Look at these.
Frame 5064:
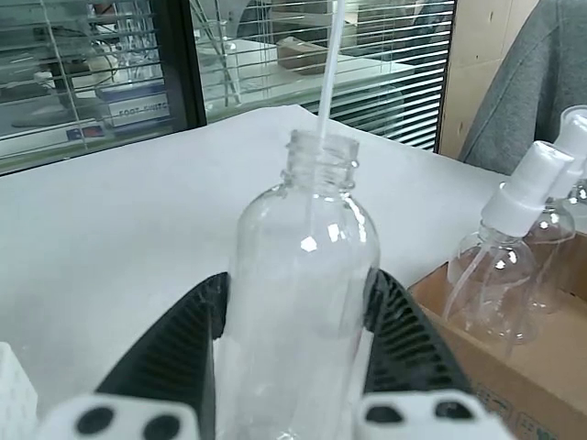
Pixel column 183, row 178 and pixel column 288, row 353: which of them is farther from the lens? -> pixel column 183, row 178
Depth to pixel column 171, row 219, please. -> about 42.8cm
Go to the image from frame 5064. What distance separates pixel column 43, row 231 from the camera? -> about 41.3cm
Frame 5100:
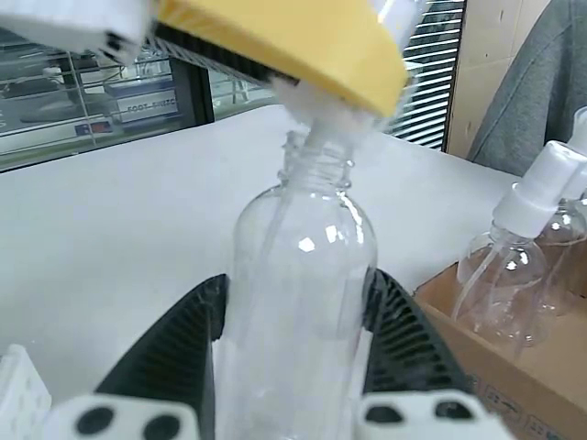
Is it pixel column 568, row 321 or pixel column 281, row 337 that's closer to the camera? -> pixel column 281, row 337
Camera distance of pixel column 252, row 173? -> about 51.3cm
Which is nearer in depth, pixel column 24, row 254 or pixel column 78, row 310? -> pixel column 78, row 310
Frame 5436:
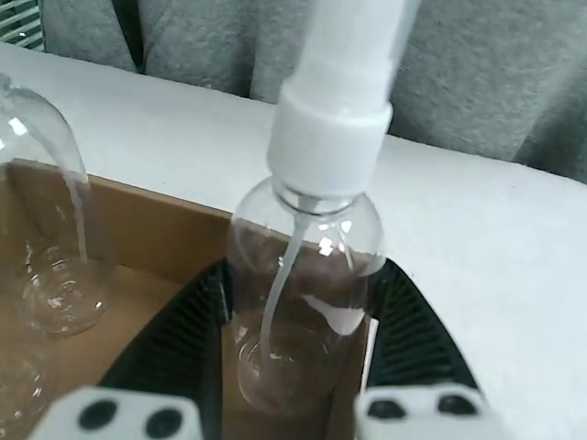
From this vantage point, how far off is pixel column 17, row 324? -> about 17.2cm
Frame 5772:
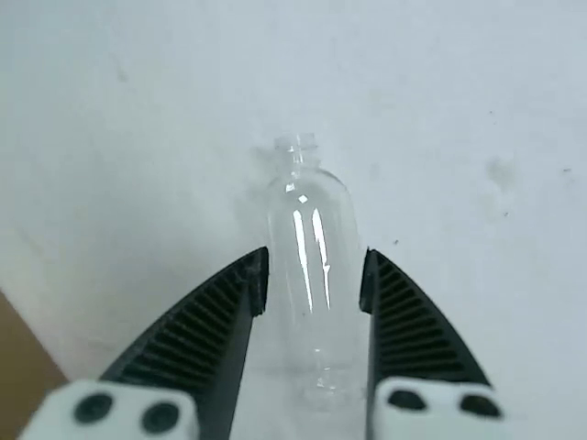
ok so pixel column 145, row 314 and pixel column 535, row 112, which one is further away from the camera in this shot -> pixel column 145, row 314
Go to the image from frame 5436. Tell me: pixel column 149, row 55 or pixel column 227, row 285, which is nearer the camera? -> pixel column 227, row 285
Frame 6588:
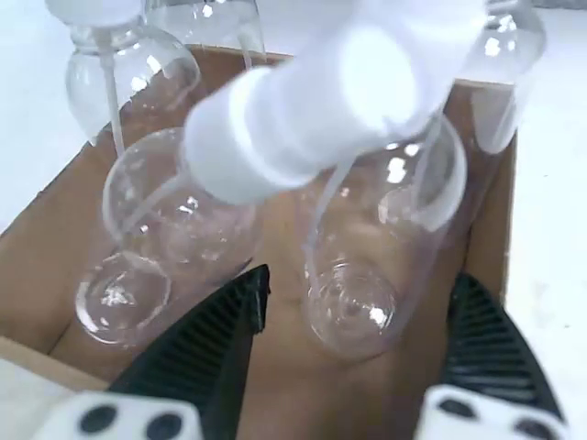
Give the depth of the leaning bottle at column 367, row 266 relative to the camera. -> about 18.2cm
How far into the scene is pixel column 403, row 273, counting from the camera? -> about 18.0cm
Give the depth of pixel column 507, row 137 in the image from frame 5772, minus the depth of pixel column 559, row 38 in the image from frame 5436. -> -8.2cm
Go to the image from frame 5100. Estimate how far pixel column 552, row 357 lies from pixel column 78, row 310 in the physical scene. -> about 34.1cm
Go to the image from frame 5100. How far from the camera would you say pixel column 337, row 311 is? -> about 12.3cm
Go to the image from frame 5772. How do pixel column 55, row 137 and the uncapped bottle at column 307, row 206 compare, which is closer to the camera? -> the uncapped bottle at column 307, row 206
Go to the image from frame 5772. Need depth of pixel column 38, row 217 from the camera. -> about 23.4cm
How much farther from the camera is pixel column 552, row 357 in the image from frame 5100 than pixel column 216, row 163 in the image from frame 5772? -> 6.1cm
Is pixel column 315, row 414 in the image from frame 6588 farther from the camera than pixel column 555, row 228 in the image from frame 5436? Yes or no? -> no
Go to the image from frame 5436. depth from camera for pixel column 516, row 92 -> about 29.8cm
